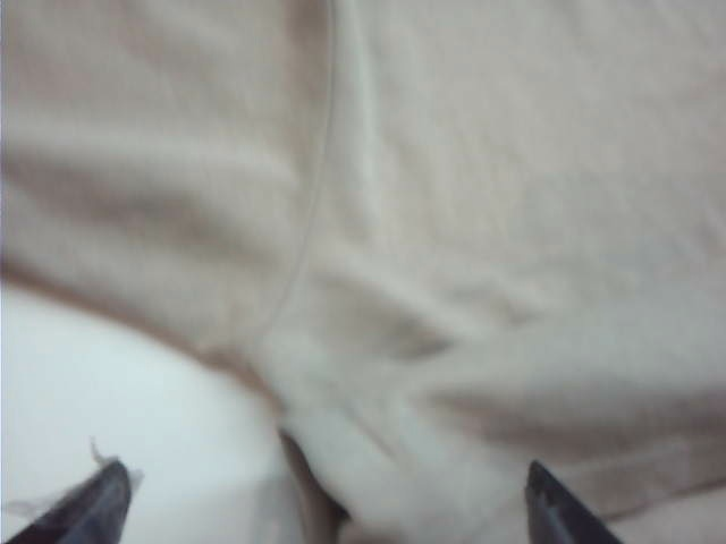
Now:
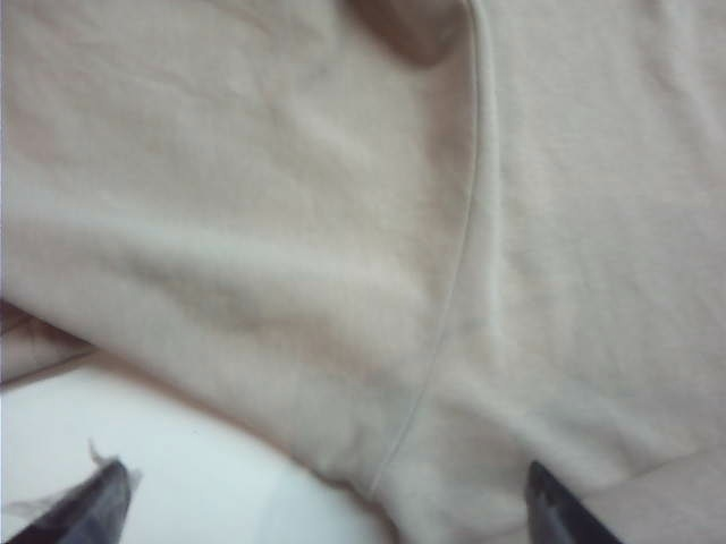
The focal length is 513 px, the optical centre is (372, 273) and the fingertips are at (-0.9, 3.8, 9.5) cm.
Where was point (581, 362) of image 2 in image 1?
[462, 231]
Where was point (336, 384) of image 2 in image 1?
[212, 267]
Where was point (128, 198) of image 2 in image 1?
out of view
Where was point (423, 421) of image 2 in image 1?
[297, 295]
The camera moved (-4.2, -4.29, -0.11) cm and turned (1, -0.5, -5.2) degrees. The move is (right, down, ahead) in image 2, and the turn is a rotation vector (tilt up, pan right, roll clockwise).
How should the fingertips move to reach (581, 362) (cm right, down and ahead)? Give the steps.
Match in image 1: (462, 231)
Lens distortion: small
Corrected for the turn = (462, 231) rotated by (-1, 0.5, 5.2) degrees = (470, 248)
Shift in y = 248 − 362 = -114 px
Pixels from centre = 248 − 273 = -25 px
Depth = (focal length × move down − pixels from centre × move ahead) ÷ shift = (513 × (-4.29) − (-25) × (-0.11)) ÷ (-114) = (-2200.77 − 2.75) ÷ (-114) = -2203.52 ÷ (-114) = 19.3 cm
Right of the camera = (x − centre x) × depth ÷ focal length = (581 − 372) × 19.3 ÷ 513 = 7.9 cm
Down from the camera = (y − centre y) × depth ÷ focal length = (362 − 273) × 19.3 ÷ 513 = 3.3 cm
Offset = (right, down, depth) − fingertips = (7.9, 3.3, 19.3) − (-0.9, 3.8, 9.5) = (8.8, -0.5, 9.8) cm
Would the fingertips close on that exact spot? no
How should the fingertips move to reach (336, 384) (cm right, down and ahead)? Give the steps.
Match in image 1: (212, 267)
Lens distortion: small
Corrected for the turn = (212, 267) rotated by (-1, 0.5, 5.2) degrees = (218, 262)
Shift in y = 262 − 384 = -122 px
Pixels from centre = 262 − 273 = -11 px
Depth = (focal length × move down − pixels from centre × move ahead) ÷ shift = (513 × (-4.29) − (-11) × (-0.11)) ÷ (-122) = (-2200.77 − 1.21) ÷ (-122) = -2201.98 ÷ (-122) = 18.0 cm
Right of the camera = (x − centre x) × depth ÷ focal length = (336 − 372) × 18.0 ÷ 513 = -1.3 cm
Down from the camera = (y − centre y) × depth ÷ focal length = (384 − 273) × 18.0 ÷ 513 = 3.9 cm
Offset = (right, down, depth) − fingertips = (-1.3, 3.9, 18.0) − (-0.9, 3.8, 9.5) = (-0.4, 0.1, 8.5) cm
Would the fingertips close on that exact spot? no
